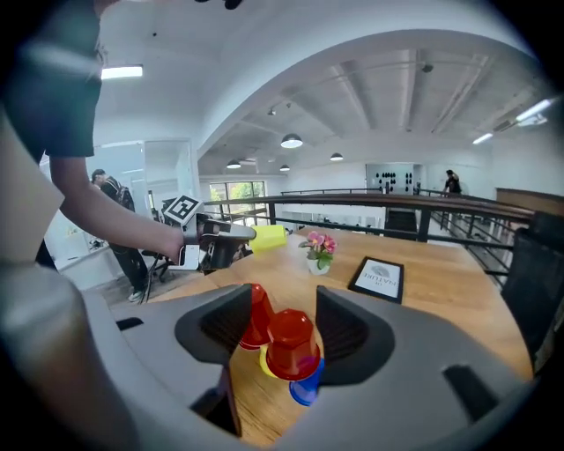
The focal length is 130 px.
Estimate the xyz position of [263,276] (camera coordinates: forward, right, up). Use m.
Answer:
(0.445, -0.077, -0.187)

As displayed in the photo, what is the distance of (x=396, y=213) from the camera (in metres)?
4.04

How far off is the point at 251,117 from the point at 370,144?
442.9 centimetres

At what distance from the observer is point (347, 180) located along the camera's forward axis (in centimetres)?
528.5

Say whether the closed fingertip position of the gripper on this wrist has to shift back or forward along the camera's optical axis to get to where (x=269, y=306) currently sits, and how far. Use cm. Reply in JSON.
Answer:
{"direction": "forward", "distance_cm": 7.0}

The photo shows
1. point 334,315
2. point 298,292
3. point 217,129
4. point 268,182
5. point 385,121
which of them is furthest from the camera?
point 268,182

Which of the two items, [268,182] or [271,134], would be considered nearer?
[271,134]

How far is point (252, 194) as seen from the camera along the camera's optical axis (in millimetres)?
6219

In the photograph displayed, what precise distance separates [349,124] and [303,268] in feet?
17.68

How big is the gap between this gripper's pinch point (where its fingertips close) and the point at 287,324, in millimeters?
57

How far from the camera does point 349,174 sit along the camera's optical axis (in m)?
5.16

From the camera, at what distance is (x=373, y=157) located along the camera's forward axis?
4.36m

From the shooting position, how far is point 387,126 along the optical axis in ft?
11.45

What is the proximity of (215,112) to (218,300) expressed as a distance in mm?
2634

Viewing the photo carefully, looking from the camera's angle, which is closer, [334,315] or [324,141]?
[334,315]

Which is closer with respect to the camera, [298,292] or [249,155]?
[298,292]

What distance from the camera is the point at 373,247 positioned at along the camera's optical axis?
55.2 centimetres

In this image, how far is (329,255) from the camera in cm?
37.1

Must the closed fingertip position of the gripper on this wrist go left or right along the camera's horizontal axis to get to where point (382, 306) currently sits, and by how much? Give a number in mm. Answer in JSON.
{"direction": "right", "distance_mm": 58}

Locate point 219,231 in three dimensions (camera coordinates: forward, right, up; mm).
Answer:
(246, -128, -16)

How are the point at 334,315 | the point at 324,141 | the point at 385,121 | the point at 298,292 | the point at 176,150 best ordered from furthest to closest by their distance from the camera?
the point at 324,141
the point at 385,121
the point at 176,150
the point at 298,292
the point at 334,315

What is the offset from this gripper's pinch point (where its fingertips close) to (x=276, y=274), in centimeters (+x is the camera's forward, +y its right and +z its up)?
(34.4, -2.4, -12.8)

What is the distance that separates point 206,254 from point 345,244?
0.60 metres

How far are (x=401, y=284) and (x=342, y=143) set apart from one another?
6.00m

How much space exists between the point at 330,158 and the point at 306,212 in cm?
267.5

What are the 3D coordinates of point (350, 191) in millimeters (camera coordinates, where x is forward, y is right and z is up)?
(5370, 2845, 1376)

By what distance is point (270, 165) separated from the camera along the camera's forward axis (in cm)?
600.0
